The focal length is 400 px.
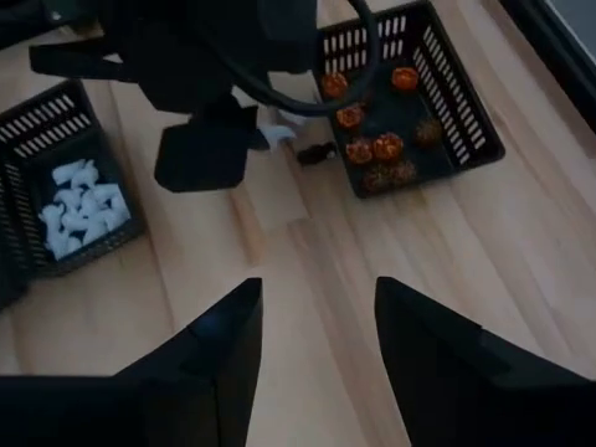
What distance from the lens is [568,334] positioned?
31.0 centimetres

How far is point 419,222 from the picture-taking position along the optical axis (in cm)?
34.2

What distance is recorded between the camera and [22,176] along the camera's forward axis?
36.9 centimetres

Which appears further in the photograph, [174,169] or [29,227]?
[29,227]

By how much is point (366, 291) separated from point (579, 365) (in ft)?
0.526

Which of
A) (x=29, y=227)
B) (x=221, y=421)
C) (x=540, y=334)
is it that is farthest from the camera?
(x=29, y=227)

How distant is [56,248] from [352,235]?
257 mm

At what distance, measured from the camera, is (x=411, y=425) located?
85 millimetres

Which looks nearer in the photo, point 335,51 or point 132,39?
point 132,39

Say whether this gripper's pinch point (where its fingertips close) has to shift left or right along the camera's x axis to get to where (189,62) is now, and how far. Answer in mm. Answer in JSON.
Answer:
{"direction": "left", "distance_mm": 50}

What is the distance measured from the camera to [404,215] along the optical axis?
345 millimetres

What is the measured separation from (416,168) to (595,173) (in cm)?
14.6

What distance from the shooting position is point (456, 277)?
0.327 m

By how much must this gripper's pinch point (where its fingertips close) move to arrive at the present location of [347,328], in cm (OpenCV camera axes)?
(3.3, 6.3, 21.0)

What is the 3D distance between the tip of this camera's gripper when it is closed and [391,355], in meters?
0.026

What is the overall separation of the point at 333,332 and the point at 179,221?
0.162 m

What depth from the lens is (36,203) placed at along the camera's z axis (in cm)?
36.2

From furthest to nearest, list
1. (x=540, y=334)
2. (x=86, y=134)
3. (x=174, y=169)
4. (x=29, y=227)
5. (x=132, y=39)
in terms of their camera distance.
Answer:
(x=86, y=134)
(x=29, y=227)
(x=540, y=334)
(x=174, y=169)
(x=132, y=39)

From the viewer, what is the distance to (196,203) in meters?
0.358

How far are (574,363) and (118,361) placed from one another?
13.74 inches

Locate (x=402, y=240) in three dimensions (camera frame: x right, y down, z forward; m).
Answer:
(0.086, 0.014, 0.338)

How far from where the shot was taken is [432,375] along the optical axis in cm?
7.5

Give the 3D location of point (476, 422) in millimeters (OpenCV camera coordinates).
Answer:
(27, 30, 62)

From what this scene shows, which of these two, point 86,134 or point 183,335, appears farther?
point 86,134

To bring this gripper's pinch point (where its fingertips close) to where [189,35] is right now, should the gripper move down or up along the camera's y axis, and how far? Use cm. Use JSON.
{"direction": "up", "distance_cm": 9.5}

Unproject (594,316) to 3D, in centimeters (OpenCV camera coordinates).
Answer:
(22.3, 7.0, 31.4)

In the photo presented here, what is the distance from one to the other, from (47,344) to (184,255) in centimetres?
13.6
